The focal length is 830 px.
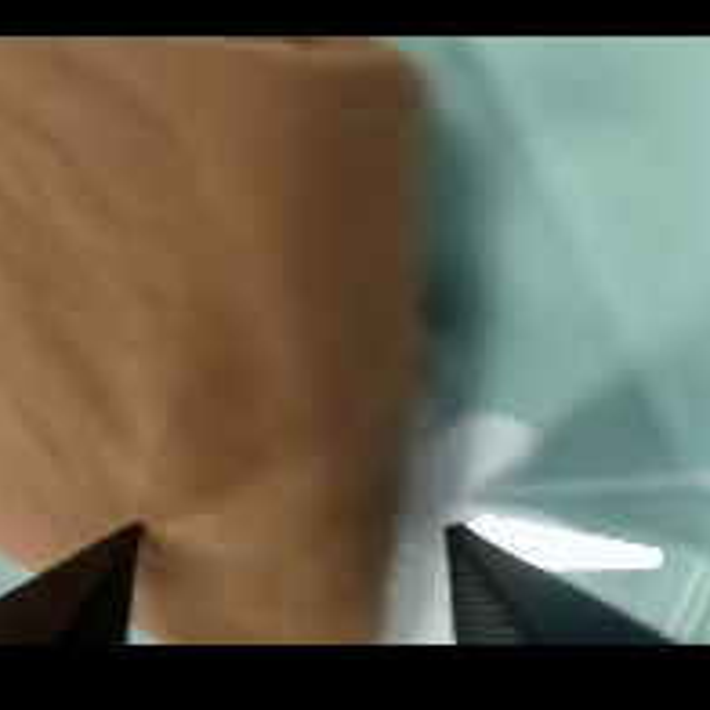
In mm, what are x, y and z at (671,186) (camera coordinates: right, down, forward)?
(46, -25, 128)

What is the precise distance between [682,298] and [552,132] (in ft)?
0.108

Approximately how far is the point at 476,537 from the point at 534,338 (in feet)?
0.182

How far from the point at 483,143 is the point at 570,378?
1.74 inches

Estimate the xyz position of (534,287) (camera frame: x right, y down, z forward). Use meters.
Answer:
(0.031, -0.012, 0.148)

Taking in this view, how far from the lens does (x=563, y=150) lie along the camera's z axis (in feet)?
0.440

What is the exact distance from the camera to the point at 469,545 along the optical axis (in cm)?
17.9

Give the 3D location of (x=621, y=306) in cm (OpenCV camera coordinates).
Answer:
(4.3, -0.8, 14.0)

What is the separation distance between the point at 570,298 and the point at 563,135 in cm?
2.7

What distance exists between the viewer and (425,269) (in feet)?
0.515

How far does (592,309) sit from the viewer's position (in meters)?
0.144

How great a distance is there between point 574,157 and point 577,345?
0.033 m

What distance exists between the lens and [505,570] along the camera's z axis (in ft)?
0.542

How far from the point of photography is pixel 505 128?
5.42 inches

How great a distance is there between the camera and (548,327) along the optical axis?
0.492ft

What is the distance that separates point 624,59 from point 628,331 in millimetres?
43

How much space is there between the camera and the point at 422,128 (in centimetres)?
14.5

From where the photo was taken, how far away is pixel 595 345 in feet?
0.480
